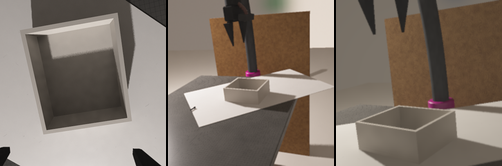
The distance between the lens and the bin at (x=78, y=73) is 347 mm.
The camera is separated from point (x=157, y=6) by 324 mm.
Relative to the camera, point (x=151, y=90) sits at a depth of 350 mm.
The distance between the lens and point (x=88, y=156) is 381 mm.
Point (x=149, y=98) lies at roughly 353 mm from the camera.
